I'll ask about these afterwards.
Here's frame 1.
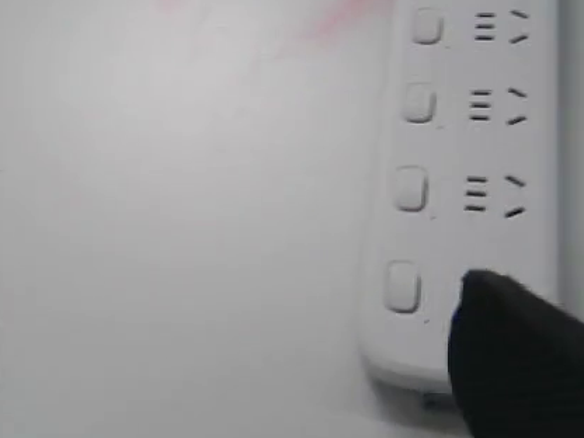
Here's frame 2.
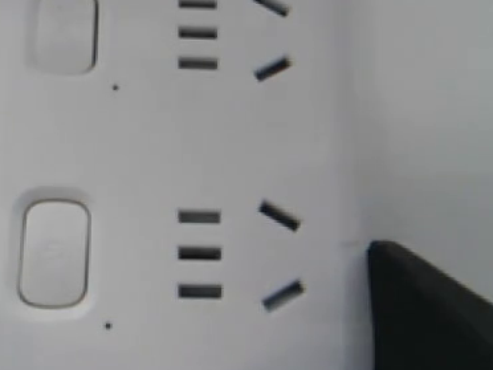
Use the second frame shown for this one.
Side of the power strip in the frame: left.
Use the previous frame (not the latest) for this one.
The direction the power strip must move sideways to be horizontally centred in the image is left.
